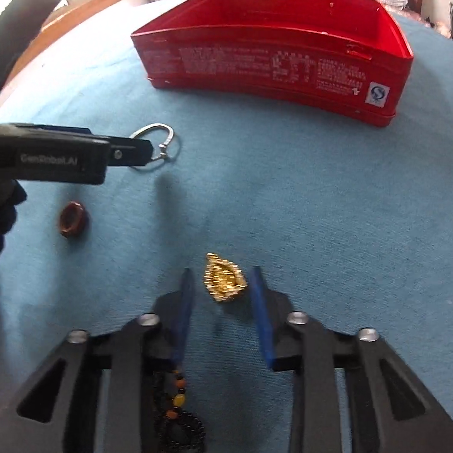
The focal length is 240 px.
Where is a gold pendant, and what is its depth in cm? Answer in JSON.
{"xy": [224, 281], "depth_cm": 12.2}
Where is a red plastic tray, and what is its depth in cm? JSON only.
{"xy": [325, 48], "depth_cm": 12.2}
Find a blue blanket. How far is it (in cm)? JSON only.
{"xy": [400, 228], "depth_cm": 11.8}
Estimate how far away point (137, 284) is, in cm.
13.5
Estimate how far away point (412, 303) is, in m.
0.098
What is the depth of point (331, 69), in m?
0.134
